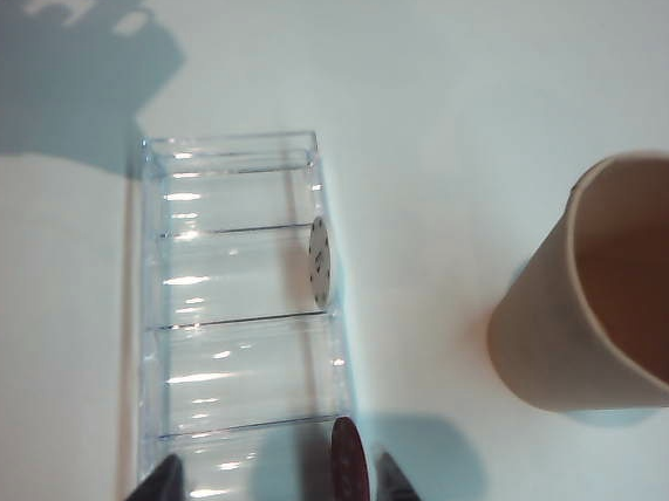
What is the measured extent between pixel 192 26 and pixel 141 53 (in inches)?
1.25

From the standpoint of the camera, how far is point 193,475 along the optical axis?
198mm

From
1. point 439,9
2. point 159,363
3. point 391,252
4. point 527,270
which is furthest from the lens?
point 439,9

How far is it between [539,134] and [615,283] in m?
0.095

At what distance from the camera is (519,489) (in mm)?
204

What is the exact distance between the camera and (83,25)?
0.921 feet

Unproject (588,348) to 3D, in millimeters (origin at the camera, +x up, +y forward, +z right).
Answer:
(-26, 144, 68)

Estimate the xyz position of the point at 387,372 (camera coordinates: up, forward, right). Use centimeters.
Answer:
(-5.0, 21.8, 2.1)

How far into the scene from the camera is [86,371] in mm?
210

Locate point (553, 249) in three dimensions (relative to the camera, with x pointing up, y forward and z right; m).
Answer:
(0.000, 0.153, 0.062)

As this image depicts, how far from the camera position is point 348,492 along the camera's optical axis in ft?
0.583

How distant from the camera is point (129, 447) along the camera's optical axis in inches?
7.87

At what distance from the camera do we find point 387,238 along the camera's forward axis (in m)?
0.243

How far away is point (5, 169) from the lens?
9.55 inches

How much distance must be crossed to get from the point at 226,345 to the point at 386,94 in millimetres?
152

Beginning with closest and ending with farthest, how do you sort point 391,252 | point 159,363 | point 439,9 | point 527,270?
1. point 527,270
2. point 159,363
3. point 391,252
4. point 439,9

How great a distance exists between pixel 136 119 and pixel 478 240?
174 mm

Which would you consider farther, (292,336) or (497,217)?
(497,217)

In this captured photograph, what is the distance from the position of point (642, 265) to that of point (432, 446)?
103mm

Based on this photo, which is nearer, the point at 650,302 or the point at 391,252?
the point at 650,302

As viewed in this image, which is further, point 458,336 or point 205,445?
point 458,336

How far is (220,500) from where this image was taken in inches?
7.68

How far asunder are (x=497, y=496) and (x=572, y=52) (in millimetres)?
235
